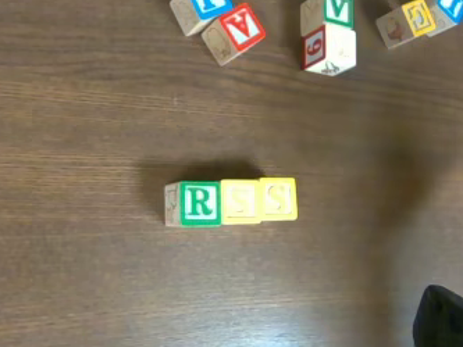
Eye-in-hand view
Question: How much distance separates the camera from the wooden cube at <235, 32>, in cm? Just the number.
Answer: 33.4

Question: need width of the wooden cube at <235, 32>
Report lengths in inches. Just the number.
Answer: 1.6

